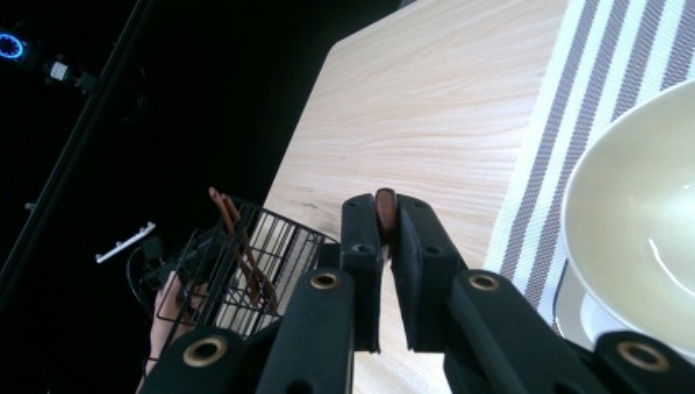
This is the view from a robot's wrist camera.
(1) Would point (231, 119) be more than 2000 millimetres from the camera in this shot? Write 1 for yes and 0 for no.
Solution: 0
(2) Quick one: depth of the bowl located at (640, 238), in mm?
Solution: 189 millimetres
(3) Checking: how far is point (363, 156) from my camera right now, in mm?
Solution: 482 millimetres
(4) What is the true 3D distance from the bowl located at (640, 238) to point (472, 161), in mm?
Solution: 156 millimetres
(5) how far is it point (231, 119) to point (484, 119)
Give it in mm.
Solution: 1015 millimetres
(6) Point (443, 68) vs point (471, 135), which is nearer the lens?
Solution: point (471, 135)
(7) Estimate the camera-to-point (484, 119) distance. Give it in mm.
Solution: 339 millimetres
